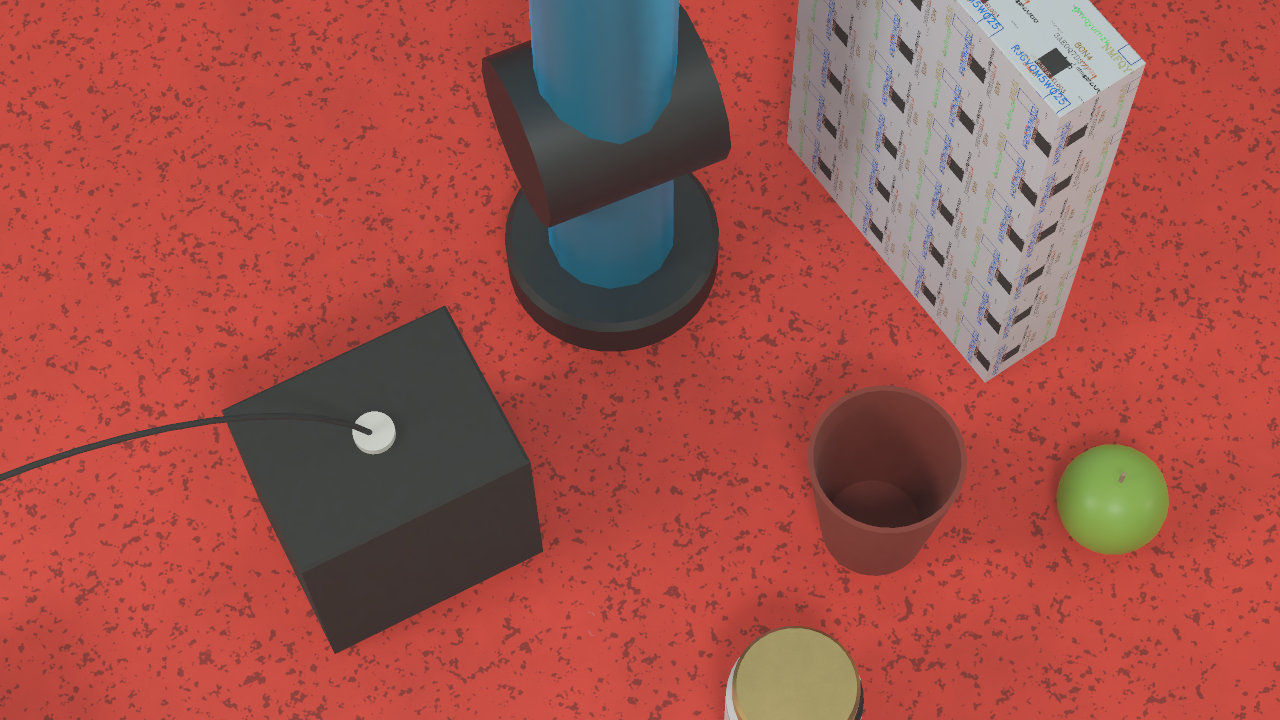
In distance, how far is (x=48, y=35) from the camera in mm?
1544

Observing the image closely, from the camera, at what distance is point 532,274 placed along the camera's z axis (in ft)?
4.699

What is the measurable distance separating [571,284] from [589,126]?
19.1cm

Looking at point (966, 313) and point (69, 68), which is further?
point (69, 68)

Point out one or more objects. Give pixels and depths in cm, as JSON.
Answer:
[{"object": "cup", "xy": [883, 475], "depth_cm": 140.4}]

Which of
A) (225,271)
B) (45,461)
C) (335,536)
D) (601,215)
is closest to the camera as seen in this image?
(45,461)

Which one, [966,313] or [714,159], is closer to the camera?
[714,159]

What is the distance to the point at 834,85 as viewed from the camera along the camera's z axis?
1.385 m

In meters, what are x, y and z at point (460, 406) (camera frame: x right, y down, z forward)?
(-0.093, 0.024, 1.286)

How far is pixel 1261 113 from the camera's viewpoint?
4.954 ft

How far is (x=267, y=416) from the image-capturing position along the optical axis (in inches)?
47.90

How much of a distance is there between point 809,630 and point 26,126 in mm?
593

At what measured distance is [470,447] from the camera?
1.277 metres

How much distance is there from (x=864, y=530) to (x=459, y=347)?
0.762 feet

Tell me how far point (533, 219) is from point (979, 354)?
0.269m

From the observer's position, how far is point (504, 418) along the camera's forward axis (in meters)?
1.284

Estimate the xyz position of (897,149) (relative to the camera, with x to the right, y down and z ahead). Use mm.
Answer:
(141, -115, 1356)

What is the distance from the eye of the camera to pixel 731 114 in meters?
1.514
